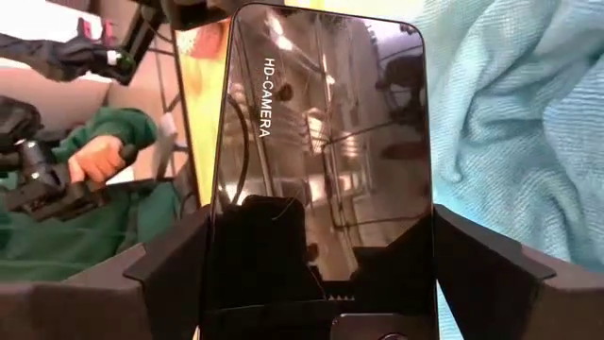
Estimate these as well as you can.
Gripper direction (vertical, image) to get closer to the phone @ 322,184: up.
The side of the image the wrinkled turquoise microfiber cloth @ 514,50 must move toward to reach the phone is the left.
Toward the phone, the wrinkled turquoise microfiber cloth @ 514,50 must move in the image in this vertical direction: down.
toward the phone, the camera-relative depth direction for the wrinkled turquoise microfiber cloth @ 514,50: closer
